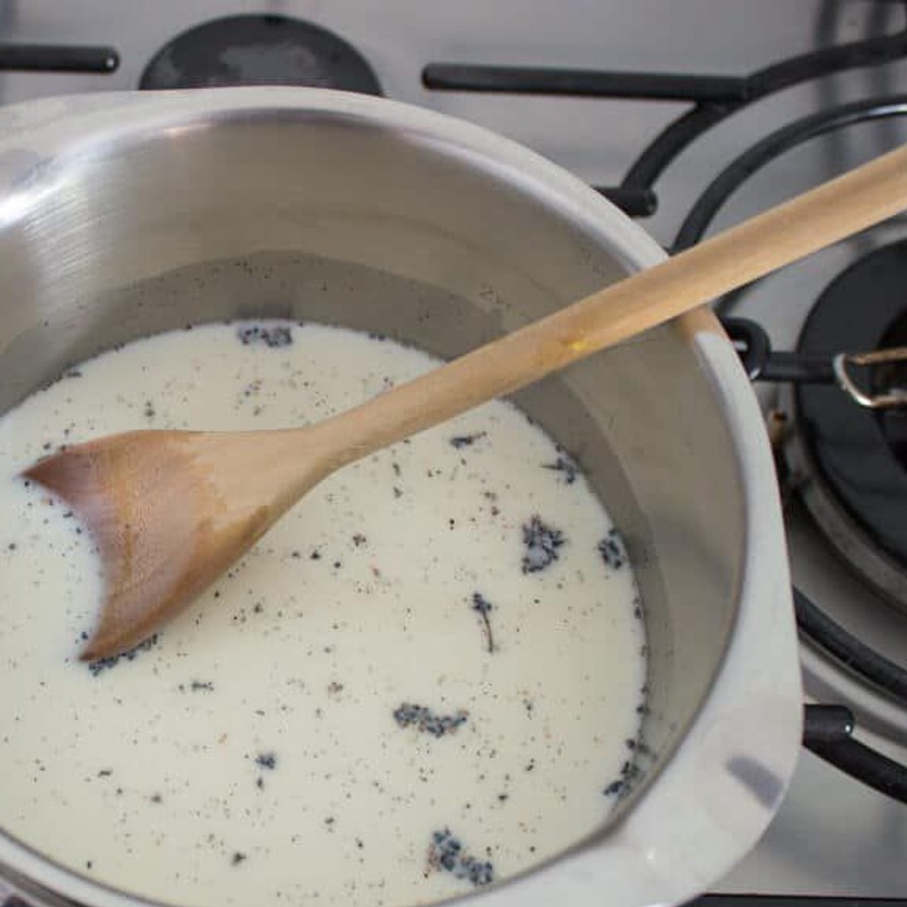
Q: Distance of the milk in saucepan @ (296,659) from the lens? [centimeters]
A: 44.2 cm
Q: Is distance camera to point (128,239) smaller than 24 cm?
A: no
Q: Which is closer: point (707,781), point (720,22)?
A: point (707,781)
